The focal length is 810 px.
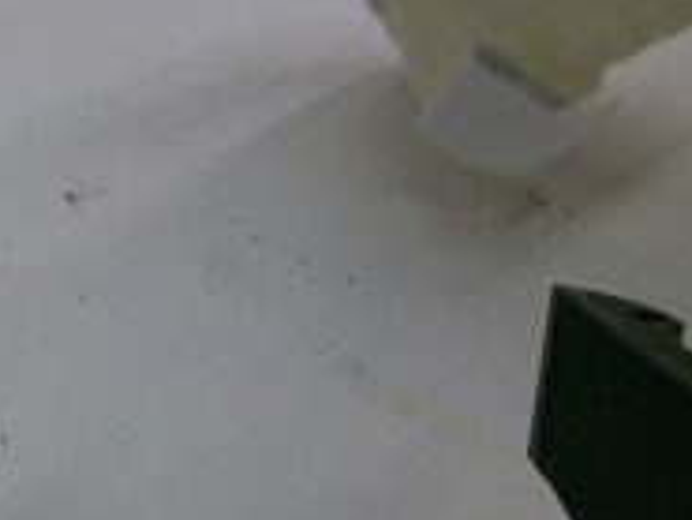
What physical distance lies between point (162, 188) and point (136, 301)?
49 mm

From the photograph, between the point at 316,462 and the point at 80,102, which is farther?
the point at 80,102

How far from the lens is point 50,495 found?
0.17 m

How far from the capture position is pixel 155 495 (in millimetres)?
177

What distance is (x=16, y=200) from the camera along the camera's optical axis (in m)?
0.24

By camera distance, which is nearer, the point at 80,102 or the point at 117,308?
the point at 117,308

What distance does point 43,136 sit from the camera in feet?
0.87

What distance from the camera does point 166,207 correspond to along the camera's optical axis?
248 millimetres

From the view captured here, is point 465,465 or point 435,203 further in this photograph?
point 435,203

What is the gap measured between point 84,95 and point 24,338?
11.6cm

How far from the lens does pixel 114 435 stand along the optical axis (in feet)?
0.61

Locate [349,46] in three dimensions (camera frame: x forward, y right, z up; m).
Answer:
(0.333, 0.000, 0.085)

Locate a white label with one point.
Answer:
[503, 125]

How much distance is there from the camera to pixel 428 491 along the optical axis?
191 mm

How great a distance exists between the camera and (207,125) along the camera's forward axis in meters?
0.28

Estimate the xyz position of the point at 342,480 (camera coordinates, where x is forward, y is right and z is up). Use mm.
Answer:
(189, -1, -51)

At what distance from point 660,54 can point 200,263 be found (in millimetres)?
222

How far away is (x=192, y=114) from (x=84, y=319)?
0.10m
